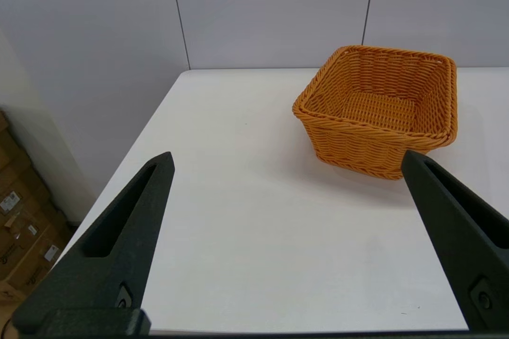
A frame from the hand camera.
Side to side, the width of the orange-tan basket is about 19.8 centimeters.
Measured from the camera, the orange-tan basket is 54.1 centimeters away.
